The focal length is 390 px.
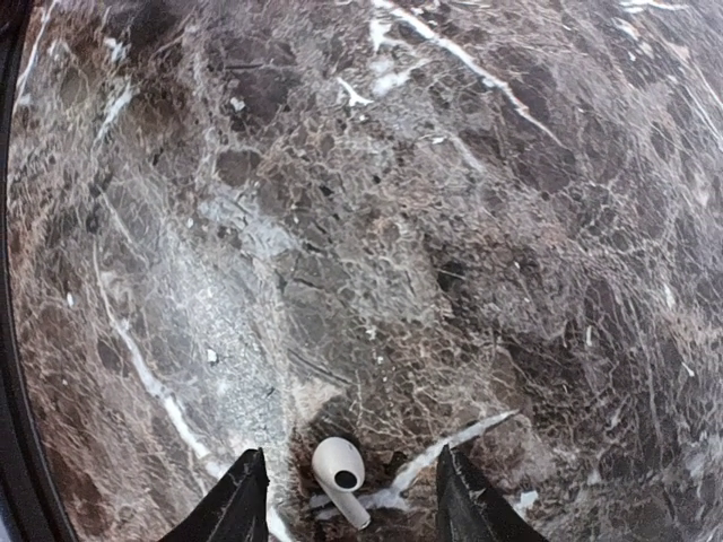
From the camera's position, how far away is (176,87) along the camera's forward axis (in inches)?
5.73

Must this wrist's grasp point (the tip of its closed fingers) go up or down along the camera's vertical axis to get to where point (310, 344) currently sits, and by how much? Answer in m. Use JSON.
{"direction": "up", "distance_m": 0.029}

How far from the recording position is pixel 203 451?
0.375 feet

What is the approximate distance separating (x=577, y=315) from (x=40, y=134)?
25.9 centimetres

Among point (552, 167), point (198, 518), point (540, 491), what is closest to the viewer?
point (198, 518)

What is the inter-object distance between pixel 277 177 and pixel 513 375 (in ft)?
0.336

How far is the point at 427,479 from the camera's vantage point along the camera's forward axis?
0.351 ft

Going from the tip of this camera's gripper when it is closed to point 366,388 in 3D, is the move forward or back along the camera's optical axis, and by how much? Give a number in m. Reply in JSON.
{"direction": "forward", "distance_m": 0.021}

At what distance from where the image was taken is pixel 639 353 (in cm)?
10.7

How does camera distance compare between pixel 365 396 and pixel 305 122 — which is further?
pixel 305 122

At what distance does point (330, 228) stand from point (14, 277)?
0.506 feet

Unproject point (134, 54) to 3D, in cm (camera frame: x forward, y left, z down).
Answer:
(15.4, 10.9, -11.0)

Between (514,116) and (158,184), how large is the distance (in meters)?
0.138

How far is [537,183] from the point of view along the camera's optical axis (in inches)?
4.83

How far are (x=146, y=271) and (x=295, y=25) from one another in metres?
0.121

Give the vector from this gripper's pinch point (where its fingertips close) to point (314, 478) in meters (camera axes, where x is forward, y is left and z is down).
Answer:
(0.016, 0.012, 0.013)

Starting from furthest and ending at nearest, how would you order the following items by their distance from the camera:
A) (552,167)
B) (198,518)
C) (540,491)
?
1. (552,167)
2. (540,491)
3. (198,518)

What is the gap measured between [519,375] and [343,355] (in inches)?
2.19

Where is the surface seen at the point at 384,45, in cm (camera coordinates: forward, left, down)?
(14.0, -1.4, -9.2)

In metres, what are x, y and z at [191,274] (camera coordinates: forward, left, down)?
(0.127, 0.055, 0.001)

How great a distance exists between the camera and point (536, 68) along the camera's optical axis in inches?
5.21

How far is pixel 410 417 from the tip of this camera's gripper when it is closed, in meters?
0.027

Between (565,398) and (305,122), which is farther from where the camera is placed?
(305,122)

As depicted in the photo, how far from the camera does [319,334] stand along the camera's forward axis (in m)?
0.119

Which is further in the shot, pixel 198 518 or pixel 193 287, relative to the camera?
pixel 193 287

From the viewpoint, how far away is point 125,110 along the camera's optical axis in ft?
0.481

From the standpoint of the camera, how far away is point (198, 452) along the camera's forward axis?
4.51 inches
